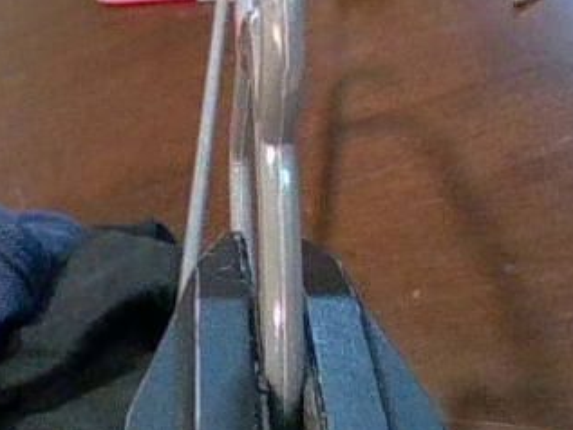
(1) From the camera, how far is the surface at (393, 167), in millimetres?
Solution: Looks like 289 millimetres.
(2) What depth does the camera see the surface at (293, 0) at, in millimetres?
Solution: About 82 millimetres.
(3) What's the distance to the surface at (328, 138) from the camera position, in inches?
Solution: 12.3 inches.
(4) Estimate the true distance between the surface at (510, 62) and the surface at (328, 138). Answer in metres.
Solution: ~0.081 metres
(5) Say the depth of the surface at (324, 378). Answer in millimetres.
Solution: 75 millimetres or so.
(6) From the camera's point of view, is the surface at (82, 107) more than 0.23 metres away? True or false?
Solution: True.
